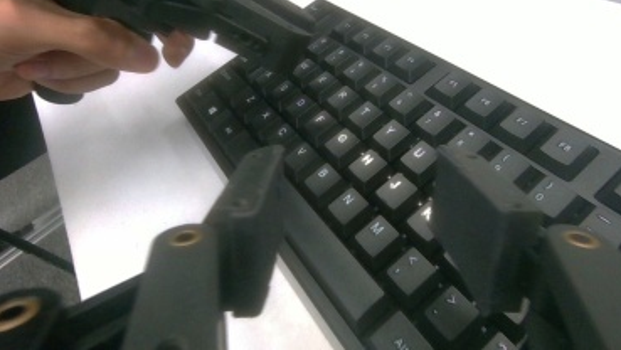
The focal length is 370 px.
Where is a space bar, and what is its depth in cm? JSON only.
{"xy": [354, 293], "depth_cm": 13.5}
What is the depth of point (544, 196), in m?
0.135
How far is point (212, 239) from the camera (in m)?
0.067
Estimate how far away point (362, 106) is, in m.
0.187
